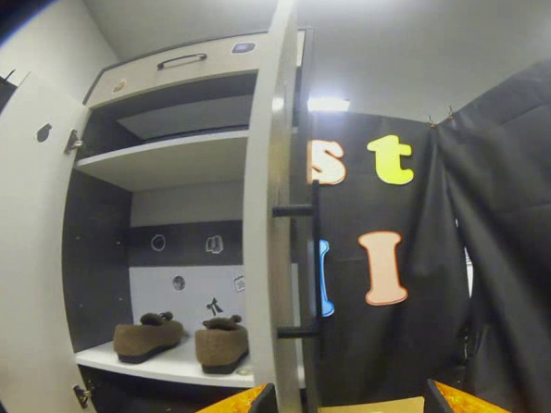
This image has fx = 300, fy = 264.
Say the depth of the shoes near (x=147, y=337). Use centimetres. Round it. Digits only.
49

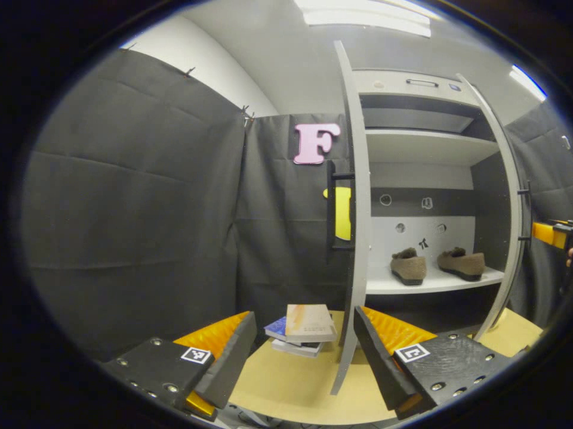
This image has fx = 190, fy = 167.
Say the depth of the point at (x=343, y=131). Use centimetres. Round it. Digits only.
112

